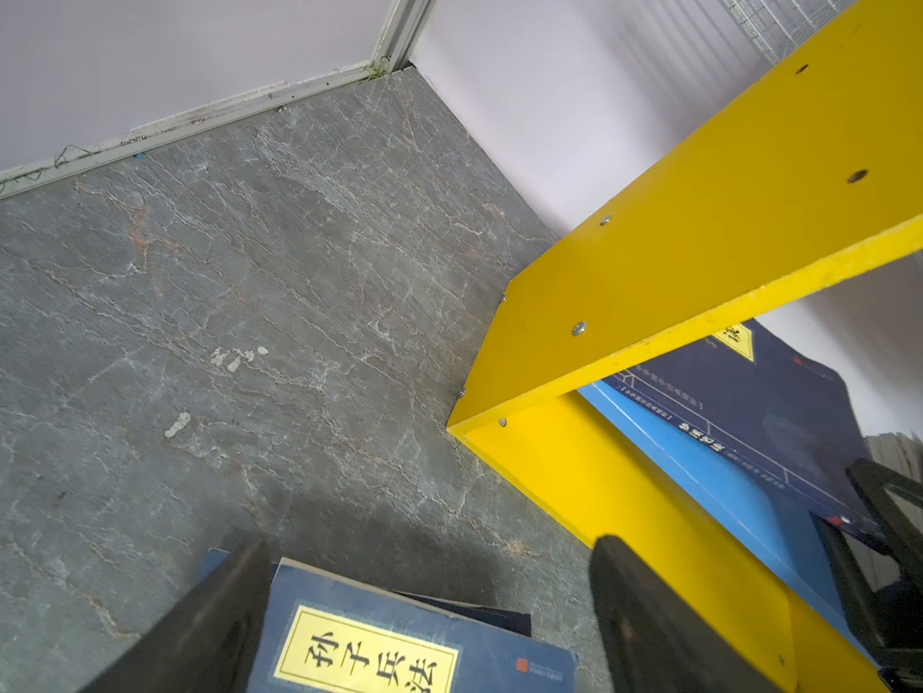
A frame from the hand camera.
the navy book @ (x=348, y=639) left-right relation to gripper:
Left.
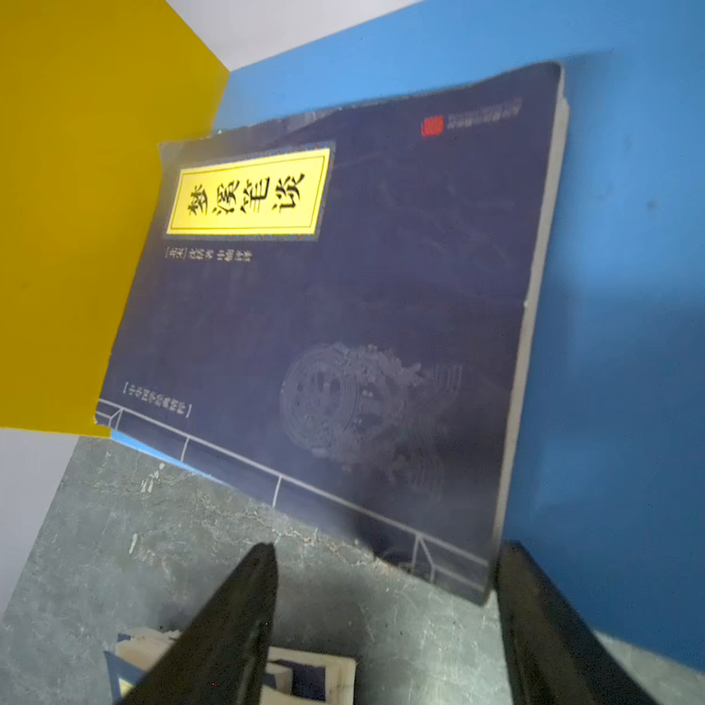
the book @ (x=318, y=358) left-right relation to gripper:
Left.
